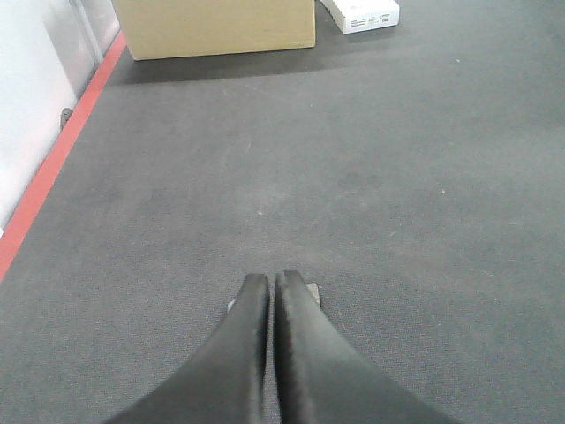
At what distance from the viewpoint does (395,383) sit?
7.1 cm

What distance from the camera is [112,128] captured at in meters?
0.876

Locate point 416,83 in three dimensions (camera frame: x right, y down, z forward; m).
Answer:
(0.289, -0.222, 0.884)

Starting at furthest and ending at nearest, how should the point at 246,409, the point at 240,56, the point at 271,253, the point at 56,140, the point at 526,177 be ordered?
the point at 240,56 > the point at 56,140 > the point at 526,177 > the point at 271,253 > the point at 246,409

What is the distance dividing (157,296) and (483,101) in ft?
2.183

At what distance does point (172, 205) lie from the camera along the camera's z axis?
68.7 cm

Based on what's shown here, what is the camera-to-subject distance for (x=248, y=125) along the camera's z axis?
0.836 m

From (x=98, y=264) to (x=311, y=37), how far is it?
71.1cm

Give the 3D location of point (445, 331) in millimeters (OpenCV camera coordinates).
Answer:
(188, 150, 479)

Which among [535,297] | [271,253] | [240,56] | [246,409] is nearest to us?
[246,409]

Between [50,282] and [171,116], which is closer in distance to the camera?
[50,282]

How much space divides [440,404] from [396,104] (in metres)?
0.558

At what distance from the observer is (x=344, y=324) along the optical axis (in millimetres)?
498

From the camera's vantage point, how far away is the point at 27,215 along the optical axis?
0.704 metres

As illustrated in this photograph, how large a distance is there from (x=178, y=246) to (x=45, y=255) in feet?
0.629

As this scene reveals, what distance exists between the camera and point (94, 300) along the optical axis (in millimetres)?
562

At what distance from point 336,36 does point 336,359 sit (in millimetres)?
1094

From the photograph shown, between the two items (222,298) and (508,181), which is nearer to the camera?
(222,298)

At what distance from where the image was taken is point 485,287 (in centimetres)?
51.4

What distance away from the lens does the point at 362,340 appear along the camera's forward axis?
1.578 feet

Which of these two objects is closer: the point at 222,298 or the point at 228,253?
the point at 222,298

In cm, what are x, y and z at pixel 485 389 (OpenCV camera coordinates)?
(20.8, 19.2, 43.1)

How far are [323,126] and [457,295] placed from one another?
0.401 metres
